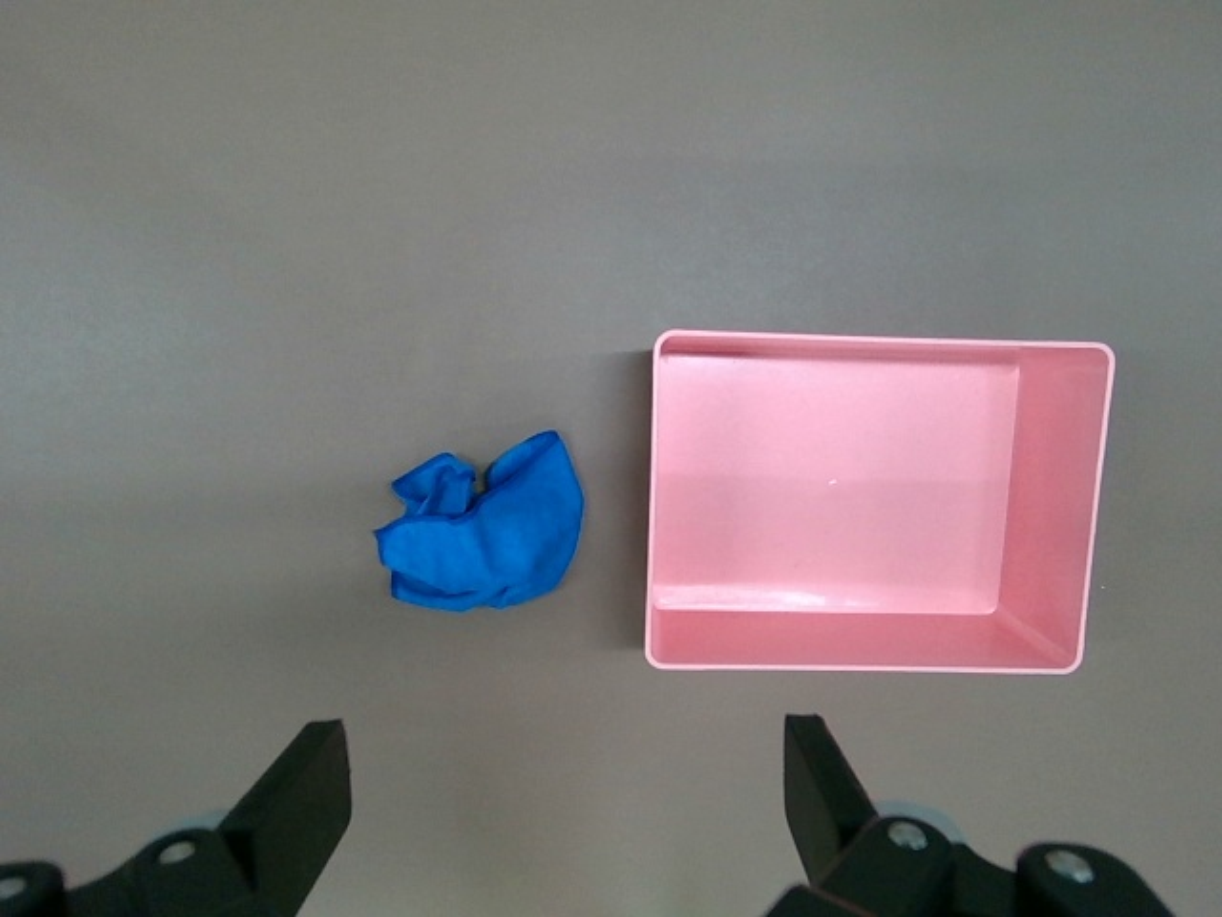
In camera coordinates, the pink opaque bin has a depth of 619 millimeters.
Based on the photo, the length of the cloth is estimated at 169 millimeters.
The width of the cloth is 118 millimeters.
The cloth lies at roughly 581 millimeters from the camera.
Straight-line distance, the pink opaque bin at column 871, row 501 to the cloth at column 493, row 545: 315 millimeters.
